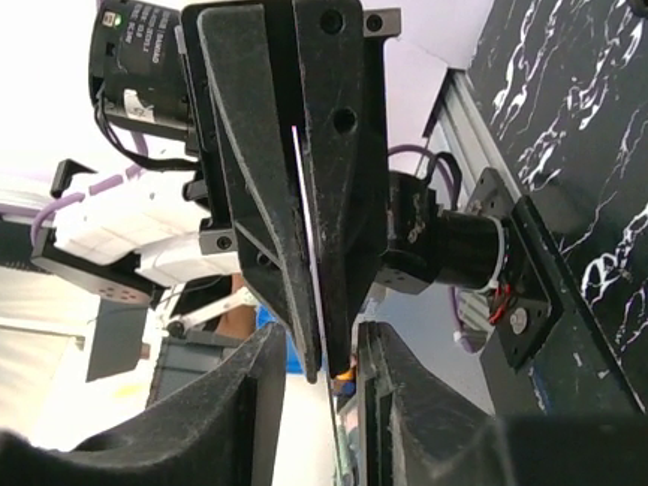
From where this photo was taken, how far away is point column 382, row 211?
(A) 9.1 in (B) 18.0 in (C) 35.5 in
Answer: (A)
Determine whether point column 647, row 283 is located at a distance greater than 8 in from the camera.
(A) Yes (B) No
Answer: (A)
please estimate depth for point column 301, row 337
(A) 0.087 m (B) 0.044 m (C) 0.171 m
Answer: (C)
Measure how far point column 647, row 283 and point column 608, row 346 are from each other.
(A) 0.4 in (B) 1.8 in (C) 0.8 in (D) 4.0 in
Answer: (B)
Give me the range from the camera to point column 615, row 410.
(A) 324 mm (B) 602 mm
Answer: (A)
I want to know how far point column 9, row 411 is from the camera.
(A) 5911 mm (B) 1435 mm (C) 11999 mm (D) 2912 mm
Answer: (D)
